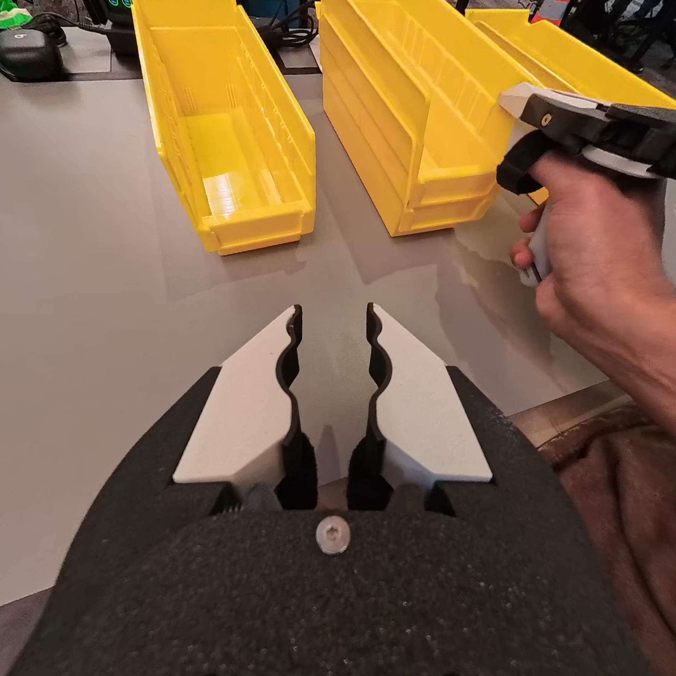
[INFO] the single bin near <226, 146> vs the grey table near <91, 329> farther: The single bin.
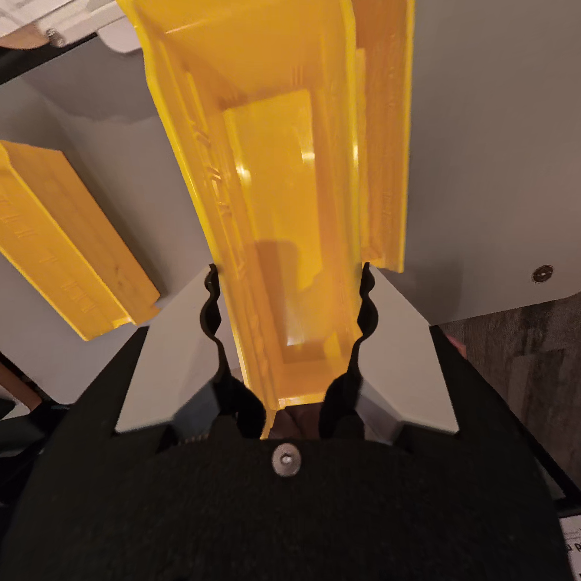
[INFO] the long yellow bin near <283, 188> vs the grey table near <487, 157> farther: The grey table.
